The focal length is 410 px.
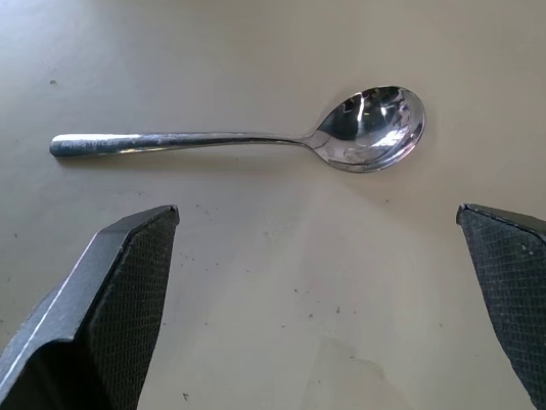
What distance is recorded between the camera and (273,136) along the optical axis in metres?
0.193

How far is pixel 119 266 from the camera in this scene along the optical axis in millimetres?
68

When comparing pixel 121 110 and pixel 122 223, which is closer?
pixel 122 223

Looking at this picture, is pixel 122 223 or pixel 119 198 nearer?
pixel 122 223

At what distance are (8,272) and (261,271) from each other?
109 mm

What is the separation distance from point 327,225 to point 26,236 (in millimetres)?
134

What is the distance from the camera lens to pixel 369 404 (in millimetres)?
155

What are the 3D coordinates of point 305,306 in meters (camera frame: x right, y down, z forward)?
(0.013, 0.042, 0.168)

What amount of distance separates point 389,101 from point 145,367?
15.0 centimetres

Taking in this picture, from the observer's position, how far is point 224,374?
156mm

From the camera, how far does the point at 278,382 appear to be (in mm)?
157

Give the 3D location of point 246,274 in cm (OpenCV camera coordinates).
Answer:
(-1.1, 2.9, 17.1)

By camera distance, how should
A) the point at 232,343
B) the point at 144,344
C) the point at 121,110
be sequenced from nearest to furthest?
1. the point at 144,344
2. the point at 232,343
3. the point at 121,110

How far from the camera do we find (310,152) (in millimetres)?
193

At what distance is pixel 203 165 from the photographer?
189mm

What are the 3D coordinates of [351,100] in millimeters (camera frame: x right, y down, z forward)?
(36, -48, 186)

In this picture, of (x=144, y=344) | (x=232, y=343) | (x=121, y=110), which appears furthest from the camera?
(x=121, y=110)

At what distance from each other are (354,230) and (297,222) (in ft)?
0.083

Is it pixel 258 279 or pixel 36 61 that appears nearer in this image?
pixel 258 279

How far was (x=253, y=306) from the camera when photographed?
167 mm

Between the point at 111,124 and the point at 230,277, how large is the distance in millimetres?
99

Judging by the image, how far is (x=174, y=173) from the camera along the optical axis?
7.35 inches
